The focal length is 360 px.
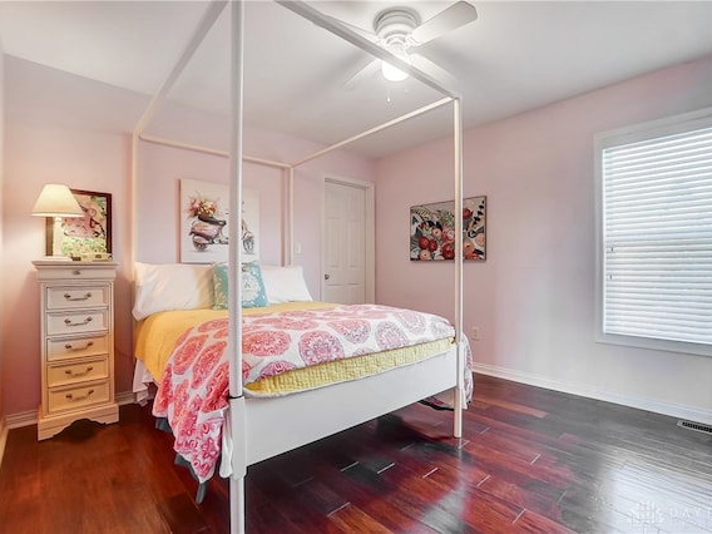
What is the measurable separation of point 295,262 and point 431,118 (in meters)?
1.97

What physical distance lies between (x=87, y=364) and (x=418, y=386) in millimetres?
2100

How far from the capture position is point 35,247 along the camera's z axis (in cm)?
247

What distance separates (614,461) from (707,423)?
1.02 meters

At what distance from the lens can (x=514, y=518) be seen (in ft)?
4.82

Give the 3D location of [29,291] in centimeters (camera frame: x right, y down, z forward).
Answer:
(-217, 16, 246)

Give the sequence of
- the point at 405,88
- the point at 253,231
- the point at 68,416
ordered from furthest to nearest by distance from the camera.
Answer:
the point at 253,231, the point at 405,88, the point at 68,416

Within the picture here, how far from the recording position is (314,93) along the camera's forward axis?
2.88m

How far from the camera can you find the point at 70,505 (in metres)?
1.60

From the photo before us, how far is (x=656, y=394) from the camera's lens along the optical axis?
8.28 feet

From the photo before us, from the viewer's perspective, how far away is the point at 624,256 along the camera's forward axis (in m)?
2.70

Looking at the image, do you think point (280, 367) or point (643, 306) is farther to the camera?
point (643, 306)

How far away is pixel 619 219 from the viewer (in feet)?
8.94

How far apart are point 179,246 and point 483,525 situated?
9.38 feet

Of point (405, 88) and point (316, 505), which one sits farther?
point (405, 88)

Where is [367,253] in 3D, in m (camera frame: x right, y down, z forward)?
(0.16, -0.17, 4.61)

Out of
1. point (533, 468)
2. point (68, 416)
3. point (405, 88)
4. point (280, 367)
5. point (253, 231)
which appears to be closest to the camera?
point (280, 367)

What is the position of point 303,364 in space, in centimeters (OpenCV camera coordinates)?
(-22, 40, 151)

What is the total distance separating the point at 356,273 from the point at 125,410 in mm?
2688

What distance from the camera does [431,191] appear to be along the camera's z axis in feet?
13.2

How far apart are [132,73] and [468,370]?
3101 millimetres

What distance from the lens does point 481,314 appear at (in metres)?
3.56

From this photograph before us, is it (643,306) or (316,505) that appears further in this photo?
(643,306)
